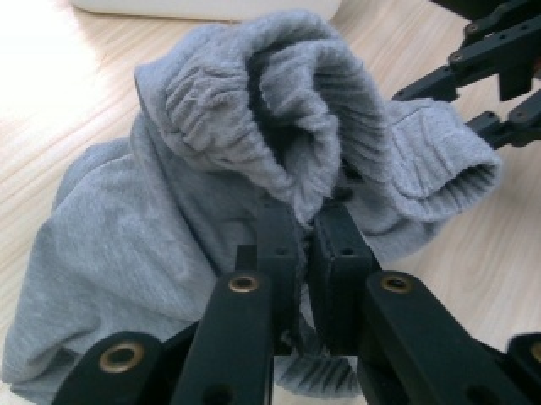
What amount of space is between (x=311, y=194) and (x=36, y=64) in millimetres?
306

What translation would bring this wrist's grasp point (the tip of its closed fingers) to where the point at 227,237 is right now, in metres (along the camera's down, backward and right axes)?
(0.007, -0.036, -0.025)

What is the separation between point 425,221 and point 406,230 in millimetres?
13

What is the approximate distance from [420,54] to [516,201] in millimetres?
172

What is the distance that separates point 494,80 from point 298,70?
0.356 m

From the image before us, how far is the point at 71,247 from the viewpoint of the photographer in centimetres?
18.2

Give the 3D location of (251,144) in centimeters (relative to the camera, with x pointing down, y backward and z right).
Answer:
(-1.5, -9.6, -0.5)

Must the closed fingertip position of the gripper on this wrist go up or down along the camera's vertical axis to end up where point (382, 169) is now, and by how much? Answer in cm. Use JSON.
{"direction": "up", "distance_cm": 1.9}

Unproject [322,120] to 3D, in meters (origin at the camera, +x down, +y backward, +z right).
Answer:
(-0.021, -0.096, 0.013)

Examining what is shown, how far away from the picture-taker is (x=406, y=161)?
0.145m

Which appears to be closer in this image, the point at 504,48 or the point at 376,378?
the point at 376,378

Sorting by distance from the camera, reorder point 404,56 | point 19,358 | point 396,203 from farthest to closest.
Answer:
point 404,56
point 19,358
point 396,203

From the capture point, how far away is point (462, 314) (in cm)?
25.0

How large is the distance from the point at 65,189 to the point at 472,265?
11.20 inches

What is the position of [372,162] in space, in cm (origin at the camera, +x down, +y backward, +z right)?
(-1.4, -12.8, 3.5)

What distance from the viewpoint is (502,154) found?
321 mm

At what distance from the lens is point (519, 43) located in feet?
0.664

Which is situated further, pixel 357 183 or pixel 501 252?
pixel 501 252

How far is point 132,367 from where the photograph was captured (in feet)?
0.177

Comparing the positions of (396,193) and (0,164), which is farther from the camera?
(0,164)

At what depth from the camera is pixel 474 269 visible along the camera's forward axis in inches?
10.49

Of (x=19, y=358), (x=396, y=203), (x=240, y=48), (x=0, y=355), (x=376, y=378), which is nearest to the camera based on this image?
(x=376, y=378)

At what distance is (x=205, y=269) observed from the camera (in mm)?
140

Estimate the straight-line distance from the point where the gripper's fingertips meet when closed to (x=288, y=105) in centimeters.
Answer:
3.7

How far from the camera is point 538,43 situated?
0.202m

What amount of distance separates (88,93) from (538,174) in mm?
383

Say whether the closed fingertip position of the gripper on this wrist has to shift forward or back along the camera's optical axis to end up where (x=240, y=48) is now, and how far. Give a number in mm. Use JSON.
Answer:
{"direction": "back", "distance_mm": 21}
